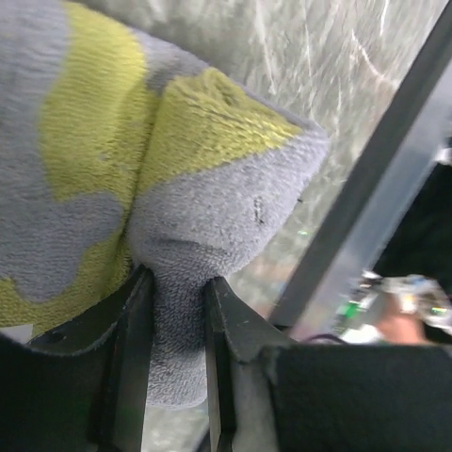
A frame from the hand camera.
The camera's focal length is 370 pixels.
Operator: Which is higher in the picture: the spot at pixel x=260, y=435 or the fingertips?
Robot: the fingertips
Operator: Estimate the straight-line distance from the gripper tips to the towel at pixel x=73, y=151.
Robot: 6.7 centimetres
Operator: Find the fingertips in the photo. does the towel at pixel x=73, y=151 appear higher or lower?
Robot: higher
